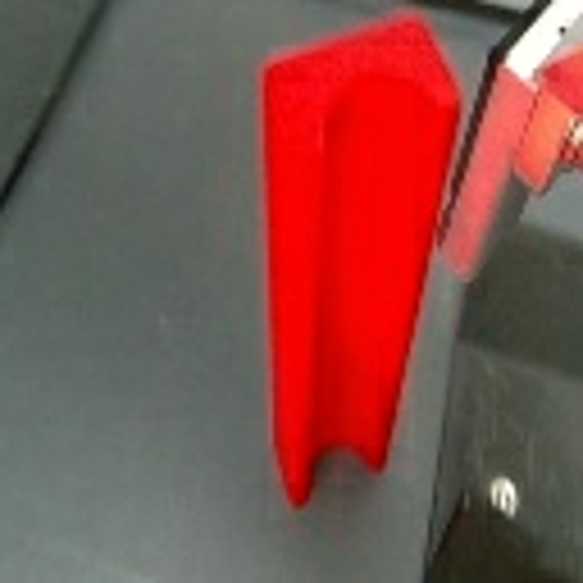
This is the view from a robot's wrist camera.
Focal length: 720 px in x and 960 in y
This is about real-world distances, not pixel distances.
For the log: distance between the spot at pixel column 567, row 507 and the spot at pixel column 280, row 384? approx. 0.120 m
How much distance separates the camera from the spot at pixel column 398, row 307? approx. 0.200 m
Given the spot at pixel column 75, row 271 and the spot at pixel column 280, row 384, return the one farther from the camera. the spot at pixel column 75, row 271
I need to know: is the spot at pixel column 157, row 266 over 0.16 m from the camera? yes
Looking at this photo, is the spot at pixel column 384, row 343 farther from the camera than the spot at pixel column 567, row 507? no
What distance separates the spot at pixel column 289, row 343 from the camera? approx. 0.190 m
